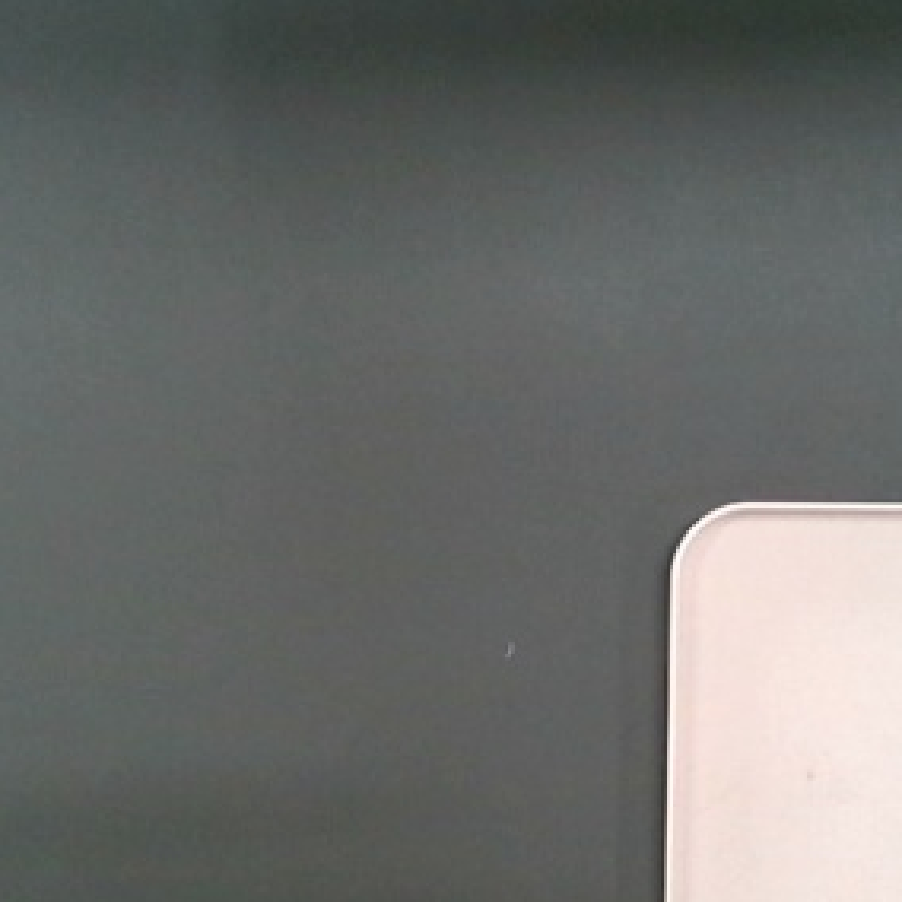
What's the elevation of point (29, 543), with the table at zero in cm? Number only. 0.0
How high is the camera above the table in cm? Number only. 55.5
